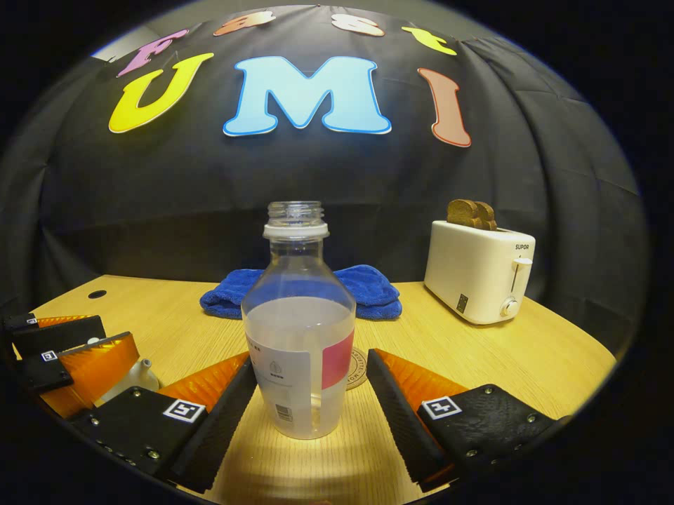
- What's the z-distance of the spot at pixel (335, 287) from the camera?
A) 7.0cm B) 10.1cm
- B
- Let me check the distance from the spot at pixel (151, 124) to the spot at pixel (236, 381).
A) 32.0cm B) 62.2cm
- B
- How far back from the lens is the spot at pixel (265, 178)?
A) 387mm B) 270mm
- A
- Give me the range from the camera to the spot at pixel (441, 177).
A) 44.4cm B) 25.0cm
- A
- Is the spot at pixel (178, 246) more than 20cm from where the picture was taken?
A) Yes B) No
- A
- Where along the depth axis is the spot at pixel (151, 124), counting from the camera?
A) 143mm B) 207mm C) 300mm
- C
